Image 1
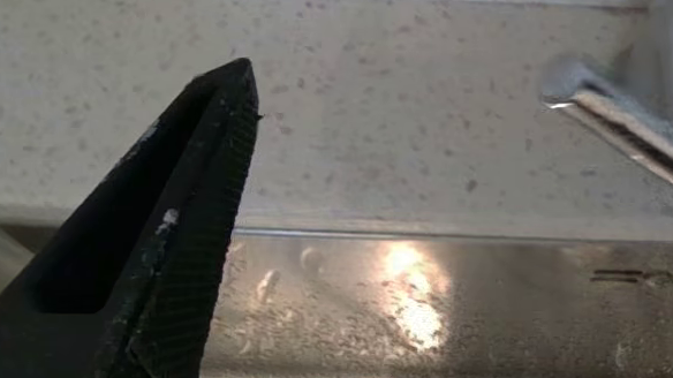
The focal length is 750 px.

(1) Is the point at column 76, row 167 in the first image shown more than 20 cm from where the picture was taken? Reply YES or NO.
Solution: YES
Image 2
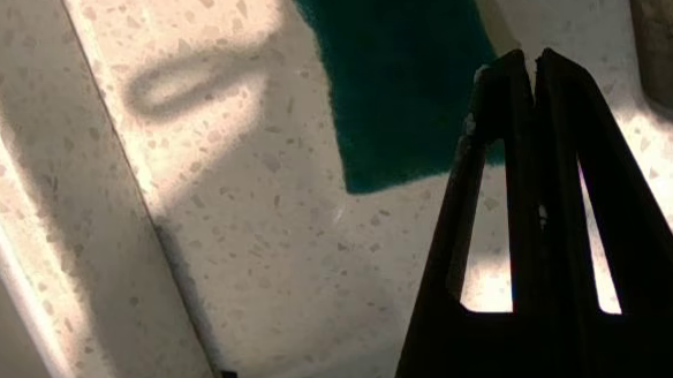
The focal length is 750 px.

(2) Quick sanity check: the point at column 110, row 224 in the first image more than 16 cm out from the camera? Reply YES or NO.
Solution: NO
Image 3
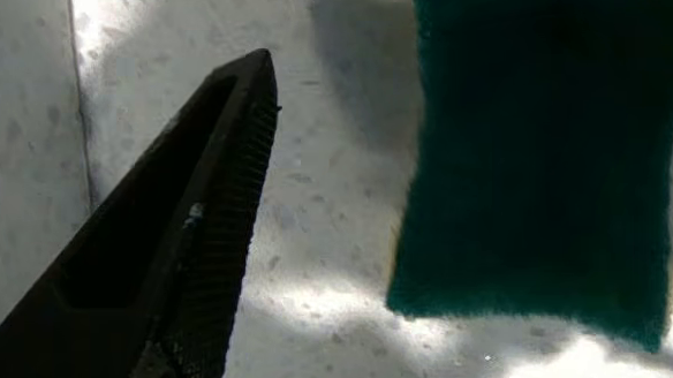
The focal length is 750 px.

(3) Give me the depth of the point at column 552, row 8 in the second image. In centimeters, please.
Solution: It's roughly 19.0 cm from the lens.
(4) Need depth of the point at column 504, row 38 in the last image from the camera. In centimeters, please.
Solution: 12.6 cm.
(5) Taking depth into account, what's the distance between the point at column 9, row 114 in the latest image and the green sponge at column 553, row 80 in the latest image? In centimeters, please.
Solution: That's roughly 9.9 cm.
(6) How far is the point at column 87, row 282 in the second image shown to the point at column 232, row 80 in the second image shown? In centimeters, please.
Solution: About 6.7 cm, straight-line.
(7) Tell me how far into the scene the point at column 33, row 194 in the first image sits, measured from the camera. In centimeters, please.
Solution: Roughly 28.1 cm.
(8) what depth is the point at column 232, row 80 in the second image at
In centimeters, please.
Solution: Somewhere near 22.3 cm.
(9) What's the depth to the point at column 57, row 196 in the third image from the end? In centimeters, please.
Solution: It's 28.1 cm away.
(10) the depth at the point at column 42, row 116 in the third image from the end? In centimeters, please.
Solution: I'd say 30.1 cm.
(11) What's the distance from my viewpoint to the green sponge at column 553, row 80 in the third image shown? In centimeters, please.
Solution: The depth is 12.9 cm.
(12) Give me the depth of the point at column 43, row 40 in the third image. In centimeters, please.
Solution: The depth is 15.3 cm.
